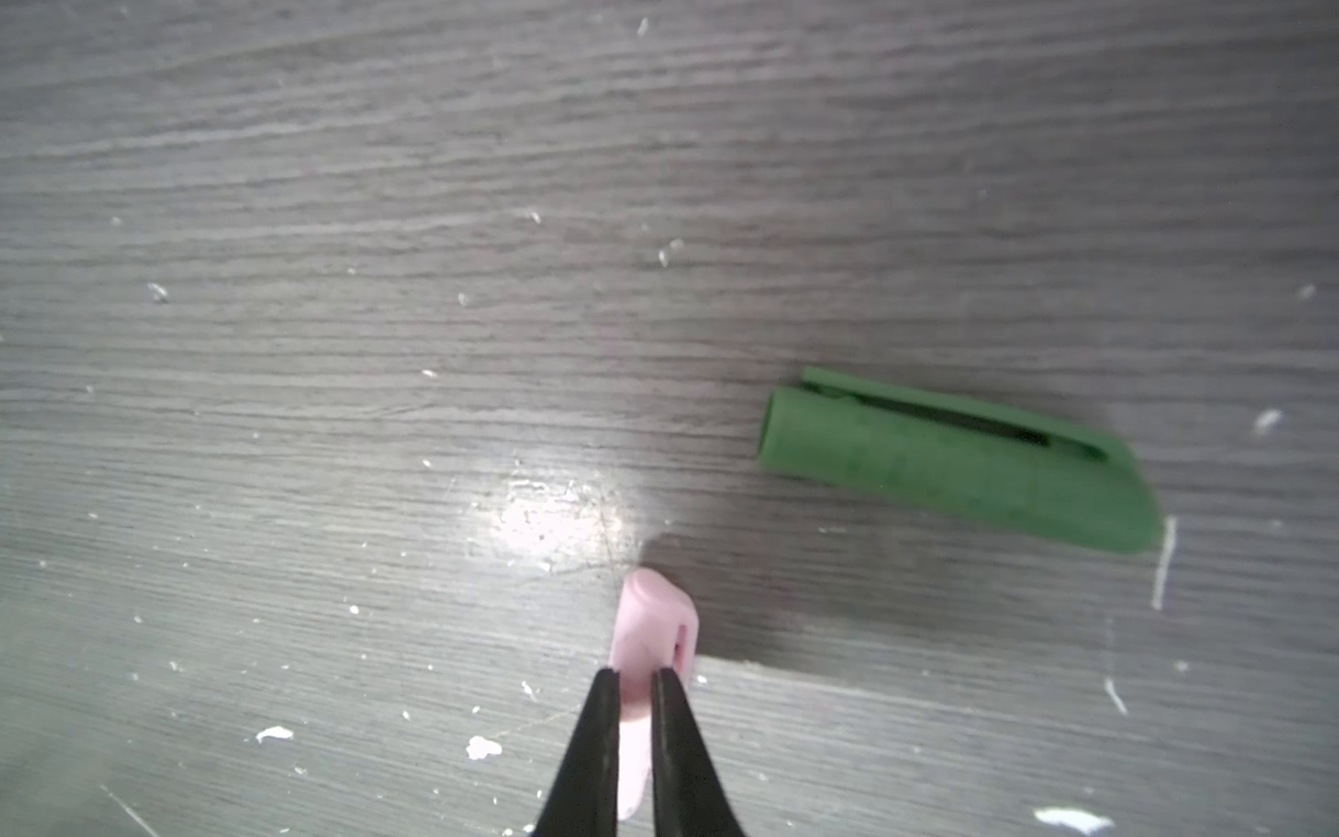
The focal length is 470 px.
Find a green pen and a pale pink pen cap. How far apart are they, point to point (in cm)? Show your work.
Green pen: pixel (1015, 469), depth ~ 7.1 cm
Pale pink pen cap: pixel (657, 614), depth ~ 9.6 cm
Gap across the image ~ 6.1 cm
Depth gap = 9.6 - 7.1 = 2.5 cm
Distance = sqrt(gap across the image**2 + depth gap**2) = sqrt(6.1**2 + 2.5**2) = 6.6 cm
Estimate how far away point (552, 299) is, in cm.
8.8
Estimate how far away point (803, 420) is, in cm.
7.6
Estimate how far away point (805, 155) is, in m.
0.07
